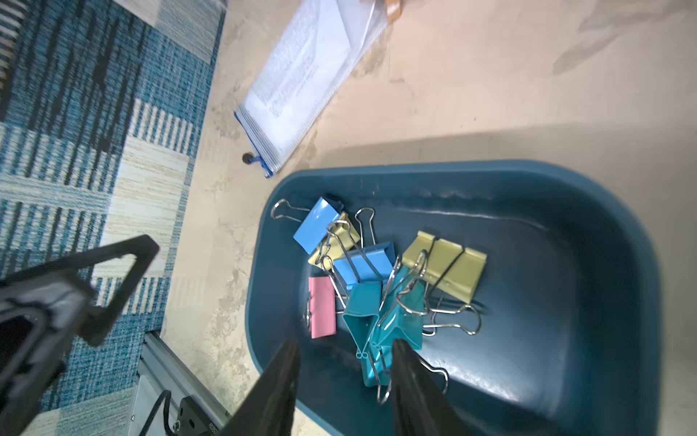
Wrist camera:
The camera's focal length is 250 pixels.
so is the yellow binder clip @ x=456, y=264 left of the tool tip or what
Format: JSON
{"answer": false}

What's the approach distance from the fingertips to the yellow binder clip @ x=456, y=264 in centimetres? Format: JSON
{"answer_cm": 8.0}

